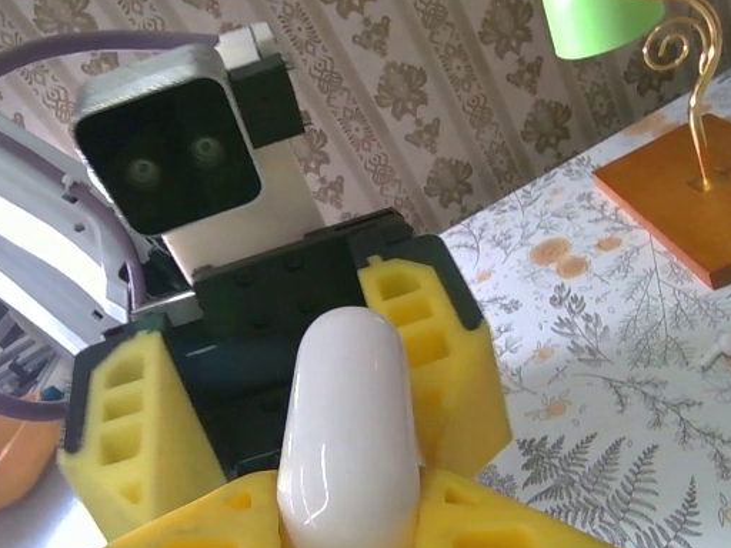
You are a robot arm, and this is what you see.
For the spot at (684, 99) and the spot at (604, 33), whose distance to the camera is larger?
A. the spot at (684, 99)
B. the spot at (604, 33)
A. the spot at (684, 99)
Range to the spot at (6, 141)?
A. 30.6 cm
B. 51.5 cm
A. 30.6 cm
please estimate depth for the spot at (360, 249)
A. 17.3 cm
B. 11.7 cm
A. 17.3 cm
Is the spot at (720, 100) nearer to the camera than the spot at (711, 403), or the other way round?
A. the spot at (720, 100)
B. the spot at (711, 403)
B. the spot at (711, 403)
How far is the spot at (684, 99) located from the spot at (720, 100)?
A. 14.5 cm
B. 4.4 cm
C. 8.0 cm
B. 4.4 cm
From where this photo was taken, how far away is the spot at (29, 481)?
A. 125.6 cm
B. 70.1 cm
B. 70.1 cm
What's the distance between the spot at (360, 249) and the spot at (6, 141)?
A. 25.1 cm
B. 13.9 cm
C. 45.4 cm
A. 25.1 cm
